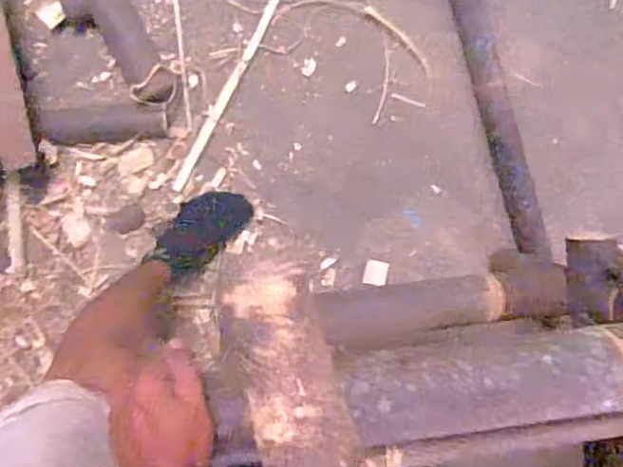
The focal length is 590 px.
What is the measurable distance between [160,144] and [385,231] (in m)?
0.470

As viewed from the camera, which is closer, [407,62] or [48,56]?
[48,56]

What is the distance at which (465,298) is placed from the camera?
117.1cm

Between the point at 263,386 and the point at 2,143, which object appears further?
the point at 2,143

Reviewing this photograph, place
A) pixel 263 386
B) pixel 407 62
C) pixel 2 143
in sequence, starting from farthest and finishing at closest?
pixel 407 62 → pixel 2 143 → pixel 263 386

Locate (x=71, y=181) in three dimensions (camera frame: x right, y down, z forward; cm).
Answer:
(-43.5, -10.1, 109.4)

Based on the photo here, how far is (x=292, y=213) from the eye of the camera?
1169 mm

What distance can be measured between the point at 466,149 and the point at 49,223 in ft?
2.675

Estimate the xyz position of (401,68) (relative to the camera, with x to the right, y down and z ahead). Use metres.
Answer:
(0.183, -0.336, 1.156)

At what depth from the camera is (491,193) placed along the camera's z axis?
48.49 inches

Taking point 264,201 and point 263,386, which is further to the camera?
point 264,201

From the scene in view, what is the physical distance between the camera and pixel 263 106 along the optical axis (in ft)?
3.700

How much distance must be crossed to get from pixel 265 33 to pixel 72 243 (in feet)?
1.725

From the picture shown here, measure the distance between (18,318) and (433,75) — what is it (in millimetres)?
905

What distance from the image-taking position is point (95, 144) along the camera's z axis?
1096 mm

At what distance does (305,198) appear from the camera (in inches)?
46.16

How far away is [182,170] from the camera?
1125mm

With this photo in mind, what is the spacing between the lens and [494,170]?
1.220 m

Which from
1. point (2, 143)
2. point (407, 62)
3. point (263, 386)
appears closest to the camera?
point (263, 386)

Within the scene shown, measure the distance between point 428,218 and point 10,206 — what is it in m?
0.788

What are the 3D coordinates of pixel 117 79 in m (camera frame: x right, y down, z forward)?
(-0.363, -0.293, 1.093)

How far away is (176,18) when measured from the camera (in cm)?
108.5

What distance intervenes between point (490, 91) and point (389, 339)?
20.79 inches
